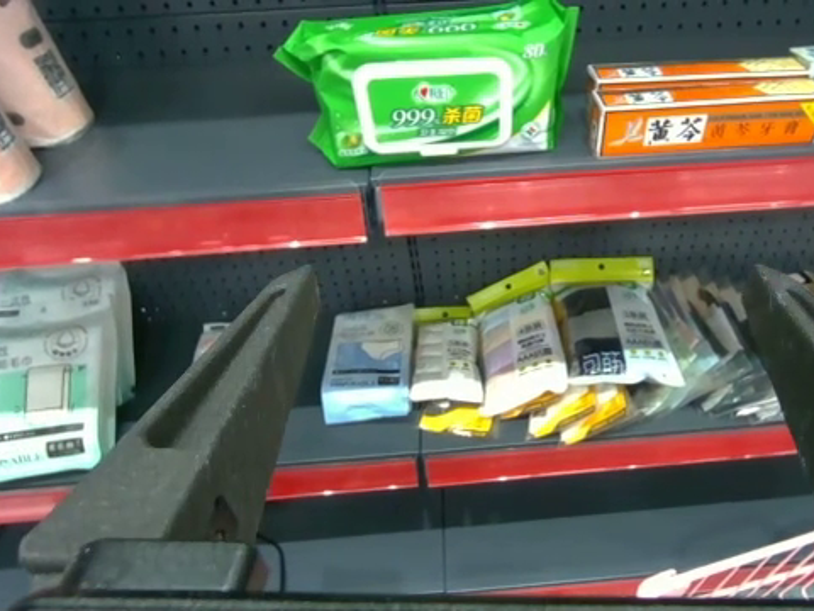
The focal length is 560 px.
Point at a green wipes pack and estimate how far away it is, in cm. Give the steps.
Pixel: (428, 77)
Edge pixels: (316, 95), (564, 72)
Apparent size = √((564 − 316)² + (95 − 72)²) = 249 px
Actual size ≈ 18.8 cm
Distance = focal length × actual size ÷ apparent size = 560 × 18.8 ÷ 249 = 42.3 cm
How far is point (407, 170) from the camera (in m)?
0.455
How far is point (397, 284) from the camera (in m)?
0.891
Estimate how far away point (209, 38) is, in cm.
62.0
